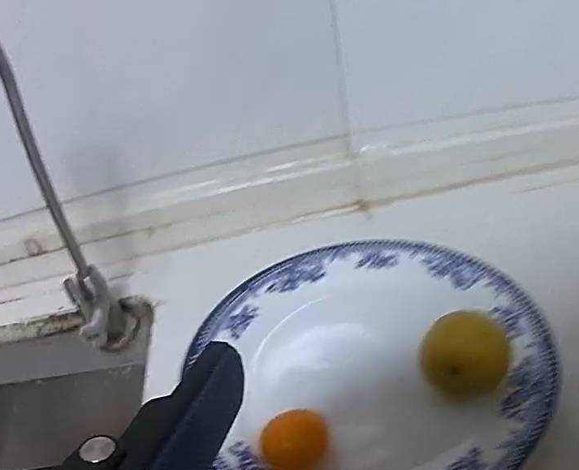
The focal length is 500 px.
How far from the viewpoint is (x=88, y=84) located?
14.58 inches

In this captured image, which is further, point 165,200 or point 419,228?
point 165,200

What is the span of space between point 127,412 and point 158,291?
10.8 centimetres

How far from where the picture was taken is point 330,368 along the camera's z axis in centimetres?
29.1

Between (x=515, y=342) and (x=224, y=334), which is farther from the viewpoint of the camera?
(x=224, y=334)

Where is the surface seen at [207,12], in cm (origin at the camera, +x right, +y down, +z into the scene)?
(-6.9, -16.4, 35.0)

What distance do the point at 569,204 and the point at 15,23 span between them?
0.490 meters

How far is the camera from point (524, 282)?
31.7 cm

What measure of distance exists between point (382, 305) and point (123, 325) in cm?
20.5

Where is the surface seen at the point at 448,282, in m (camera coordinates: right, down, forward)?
(0.106, 0.032, 0.323)

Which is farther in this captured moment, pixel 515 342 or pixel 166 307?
pixel 166 307

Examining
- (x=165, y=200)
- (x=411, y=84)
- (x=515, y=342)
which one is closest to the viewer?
(x=515, y=342)

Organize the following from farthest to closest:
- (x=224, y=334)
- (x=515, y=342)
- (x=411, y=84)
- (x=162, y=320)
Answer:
(x=411, y=84), (x=162, y=320), (x=224, y=334), (x=515, y=342)

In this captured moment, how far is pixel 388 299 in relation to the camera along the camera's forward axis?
1.076 ft

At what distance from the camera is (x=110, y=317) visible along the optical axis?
1.205ft

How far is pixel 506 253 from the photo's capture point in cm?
34.6

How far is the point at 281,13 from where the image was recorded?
35.4 centimetres

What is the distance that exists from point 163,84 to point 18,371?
0.267 meters

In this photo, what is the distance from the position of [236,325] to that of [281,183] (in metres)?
0.139

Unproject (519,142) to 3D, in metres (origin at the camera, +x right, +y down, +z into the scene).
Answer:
(0.207, -0.085, 0.414)

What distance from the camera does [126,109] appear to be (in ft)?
1.265

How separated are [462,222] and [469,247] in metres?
0.033

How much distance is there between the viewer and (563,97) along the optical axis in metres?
0.407
